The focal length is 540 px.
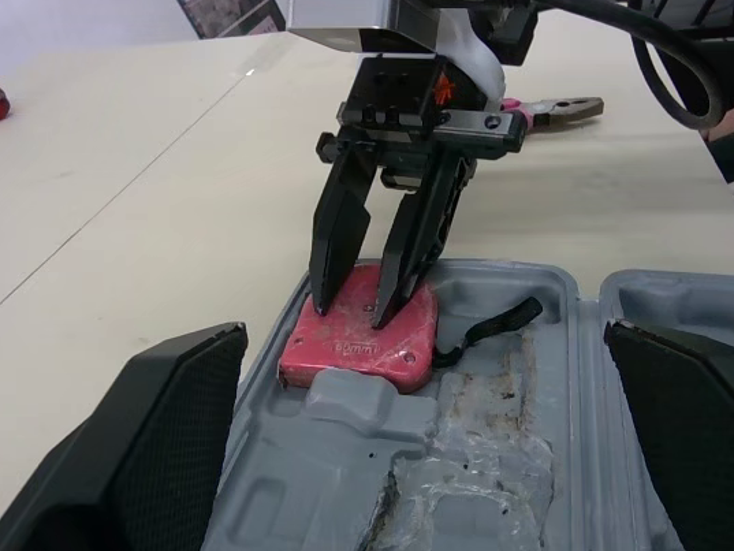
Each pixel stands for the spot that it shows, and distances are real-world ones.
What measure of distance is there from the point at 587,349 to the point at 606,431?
3.7 centimetres

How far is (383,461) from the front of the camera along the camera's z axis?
0.582 ft

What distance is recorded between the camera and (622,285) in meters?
0.210

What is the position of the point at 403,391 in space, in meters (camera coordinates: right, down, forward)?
(0.014, 0.044, 0.201)

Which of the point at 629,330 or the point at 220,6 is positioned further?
the point at 220,6

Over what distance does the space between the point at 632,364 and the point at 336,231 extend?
15.1 centimetres

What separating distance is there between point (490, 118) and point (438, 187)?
0.033 meters

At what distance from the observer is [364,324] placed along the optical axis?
0.217 metres

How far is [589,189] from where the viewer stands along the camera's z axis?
303mm

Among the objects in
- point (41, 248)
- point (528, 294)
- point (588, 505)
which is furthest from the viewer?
point (41, 248)

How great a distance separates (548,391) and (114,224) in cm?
30.7

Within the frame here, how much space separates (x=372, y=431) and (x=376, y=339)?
3.8 cm

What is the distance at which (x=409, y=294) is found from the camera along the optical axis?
0.218m

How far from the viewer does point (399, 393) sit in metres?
0.202

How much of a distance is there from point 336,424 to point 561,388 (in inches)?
3.23

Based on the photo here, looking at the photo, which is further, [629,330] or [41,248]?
[41,248]

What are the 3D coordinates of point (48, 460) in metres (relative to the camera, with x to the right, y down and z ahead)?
(-0.036, 0.021, 0.062)

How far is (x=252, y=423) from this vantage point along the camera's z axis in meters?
0.196

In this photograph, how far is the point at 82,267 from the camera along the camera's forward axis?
333 millimetres

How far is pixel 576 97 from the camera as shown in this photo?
0.375 meters

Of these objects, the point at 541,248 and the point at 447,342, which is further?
the point at 541,248

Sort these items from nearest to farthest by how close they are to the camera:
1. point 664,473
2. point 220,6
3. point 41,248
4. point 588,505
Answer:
point 664,473 → point 588,505 → point 41,248 → point 220,6

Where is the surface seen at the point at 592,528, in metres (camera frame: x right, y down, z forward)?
(0.065, 0.073, 0.150)
